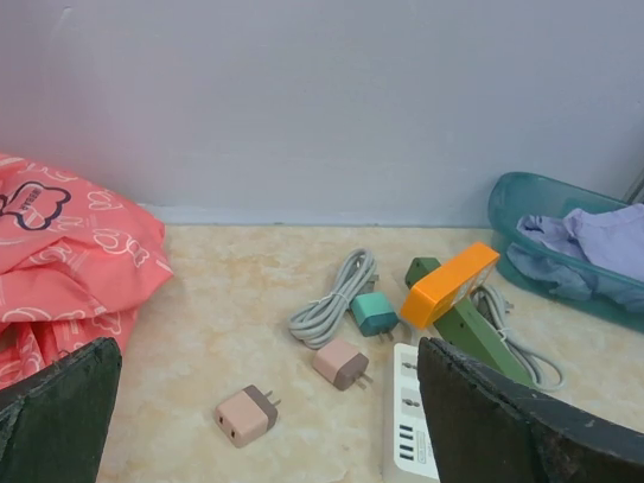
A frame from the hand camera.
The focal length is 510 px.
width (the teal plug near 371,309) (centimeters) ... 5
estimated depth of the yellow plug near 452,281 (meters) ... 0.56
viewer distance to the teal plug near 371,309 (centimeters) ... 60
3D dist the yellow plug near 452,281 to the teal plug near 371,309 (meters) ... 0.10
